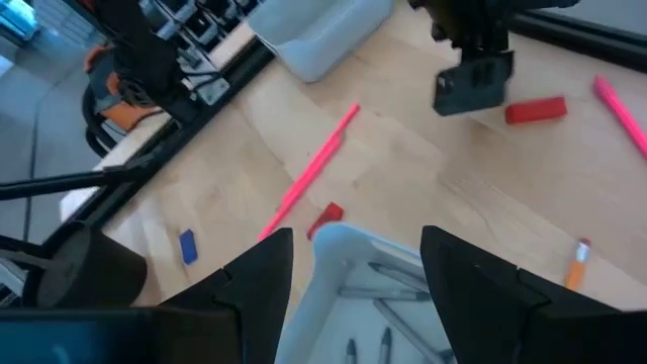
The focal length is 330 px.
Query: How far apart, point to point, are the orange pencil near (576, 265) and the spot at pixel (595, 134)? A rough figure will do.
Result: 12 cm
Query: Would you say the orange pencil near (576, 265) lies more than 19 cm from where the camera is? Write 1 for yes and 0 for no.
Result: 1
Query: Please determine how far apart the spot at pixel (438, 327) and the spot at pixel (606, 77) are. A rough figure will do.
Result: 27 cm
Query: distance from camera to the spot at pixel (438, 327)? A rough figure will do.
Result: 27 cm
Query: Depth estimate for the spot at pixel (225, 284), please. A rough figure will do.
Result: 7 cm
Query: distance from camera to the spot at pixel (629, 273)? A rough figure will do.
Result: 23 cm
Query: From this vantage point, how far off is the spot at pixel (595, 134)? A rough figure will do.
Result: 28 cm
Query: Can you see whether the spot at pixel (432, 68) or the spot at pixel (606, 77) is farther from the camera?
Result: The spot at pixel (432, 68)
